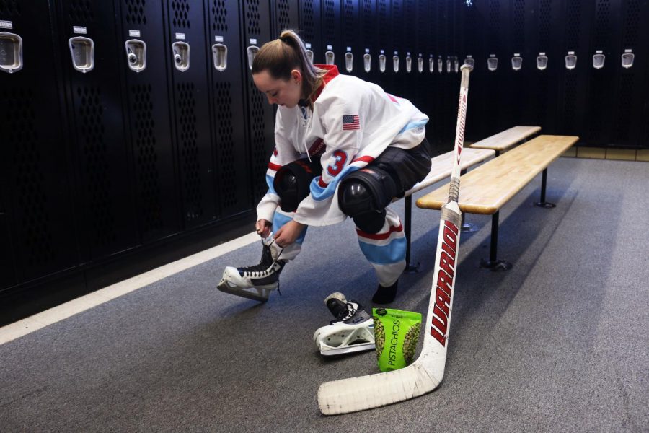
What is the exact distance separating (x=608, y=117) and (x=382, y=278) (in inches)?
182

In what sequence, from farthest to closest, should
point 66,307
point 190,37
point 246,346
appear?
point 190,37 > point 66,307 > point 246,346

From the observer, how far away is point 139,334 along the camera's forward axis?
2.02 m

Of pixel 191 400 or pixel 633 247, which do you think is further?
pixel 633 247

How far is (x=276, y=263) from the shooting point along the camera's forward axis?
2184mm

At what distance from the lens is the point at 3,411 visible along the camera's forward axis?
61.2 inches

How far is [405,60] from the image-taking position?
513 cm

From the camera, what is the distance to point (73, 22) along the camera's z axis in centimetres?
226

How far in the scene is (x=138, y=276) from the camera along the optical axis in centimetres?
269

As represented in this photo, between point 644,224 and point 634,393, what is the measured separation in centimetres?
213

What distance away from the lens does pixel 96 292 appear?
247 centimetres

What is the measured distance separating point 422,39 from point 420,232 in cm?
287

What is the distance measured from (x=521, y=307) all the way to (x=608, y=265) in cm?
74

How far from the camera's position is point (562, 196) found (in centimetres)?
417

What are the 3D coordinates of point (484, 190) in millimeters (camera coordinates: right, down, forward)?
(703, -116, 2393)

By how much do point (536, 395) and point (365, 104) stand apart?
105 centimetres

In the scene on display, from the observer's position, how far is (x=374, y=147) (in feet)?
6.23

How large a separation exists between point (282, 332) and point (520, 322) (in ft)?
2.89

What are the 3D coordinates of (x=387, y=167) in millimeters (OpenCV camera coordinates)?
(222, -174, 1910)

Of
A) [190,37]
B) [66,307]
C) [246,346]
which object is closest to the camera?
[246,346]

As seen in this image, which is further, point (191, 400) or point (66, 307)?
point (66, 307)

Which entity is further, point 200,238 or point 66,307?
point 200,238

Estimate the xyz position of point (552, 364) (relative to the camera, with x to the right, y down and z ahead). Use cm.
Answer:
(71, 46, 170)
